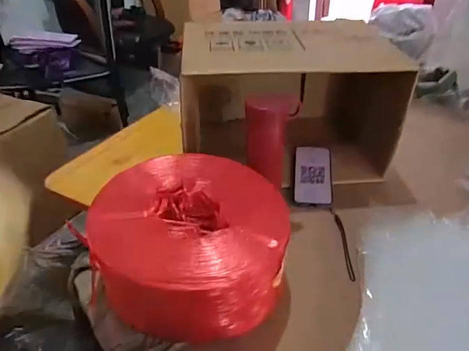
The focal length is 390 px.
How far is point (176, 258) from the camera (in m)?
0.509
